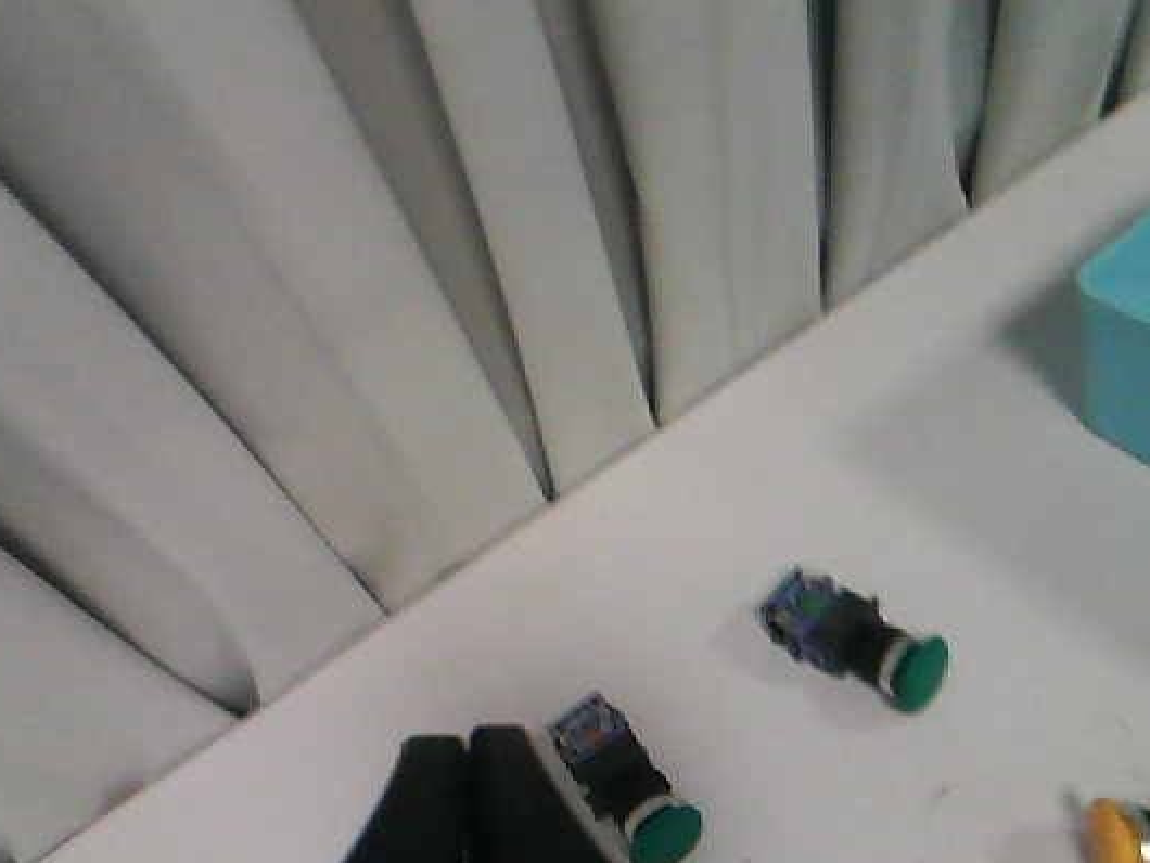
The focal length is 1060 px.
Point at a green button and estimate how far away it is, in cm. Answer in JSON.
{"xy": [667, 835], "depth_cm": 46.1}
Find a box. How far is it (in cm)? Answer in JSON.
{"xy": [1133, 280], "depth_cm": 51.6}
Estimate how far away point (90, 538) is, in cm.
47.0
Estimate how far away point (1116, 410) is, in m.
0.53
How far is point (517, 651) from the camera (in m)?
0.58
